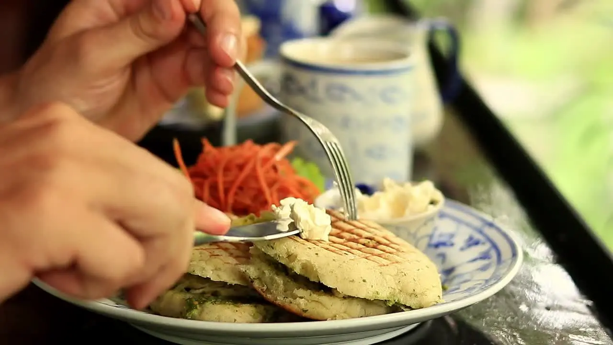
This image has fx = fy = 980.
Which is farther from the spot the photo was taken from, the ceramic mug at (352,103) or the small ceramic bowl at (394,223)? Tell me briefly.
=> The ceramic mug is farther.
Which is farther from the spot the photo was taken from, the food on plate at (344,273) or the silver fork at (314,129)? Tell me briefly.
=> The silver fork is farther.
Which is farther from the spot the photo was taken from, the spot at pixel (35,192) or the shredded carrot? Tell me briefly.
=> The shredded carrot is farther.
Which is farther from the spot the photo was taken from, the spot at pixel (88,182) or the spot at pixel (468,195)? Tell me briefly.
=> The spot at pixel (468,195) is farther.
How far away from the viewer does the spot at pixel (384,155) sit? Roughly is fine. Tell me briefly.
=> Somewhere near 67 cm.
